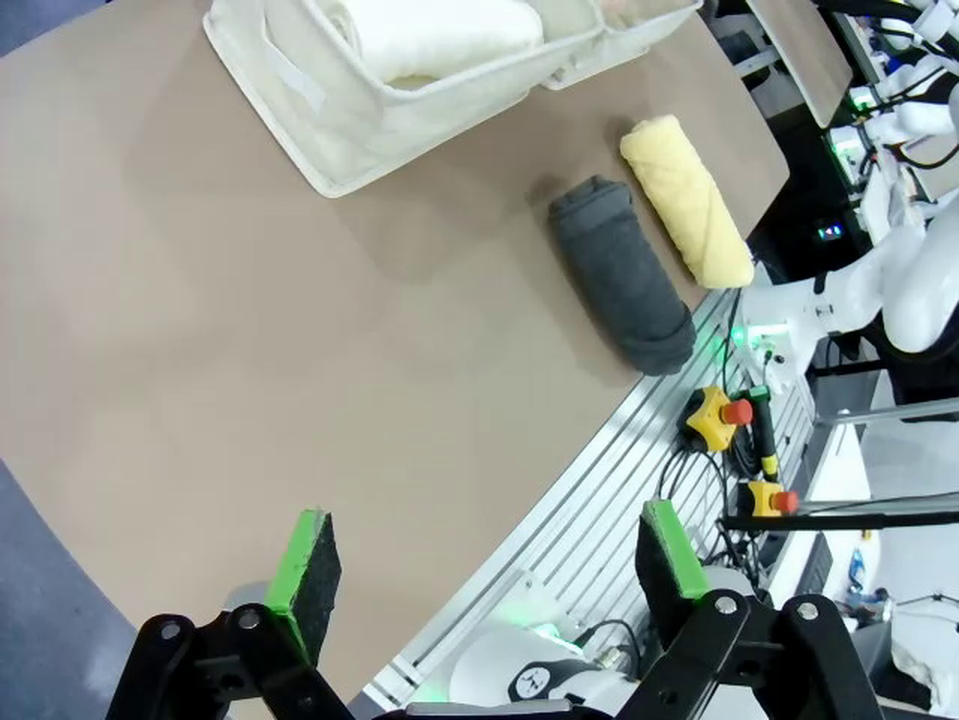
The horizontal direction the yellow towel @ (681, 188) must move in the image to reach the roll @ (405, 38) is left.
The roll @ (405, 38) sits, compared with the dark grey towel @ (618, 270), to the left in the photo.
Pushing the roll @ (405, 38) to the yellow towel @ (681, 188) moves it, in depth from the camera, farther
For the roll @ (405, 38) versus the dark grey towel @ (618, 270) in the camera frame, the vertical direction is up.
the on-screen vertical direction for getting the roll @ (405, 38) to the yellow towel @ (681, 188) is down
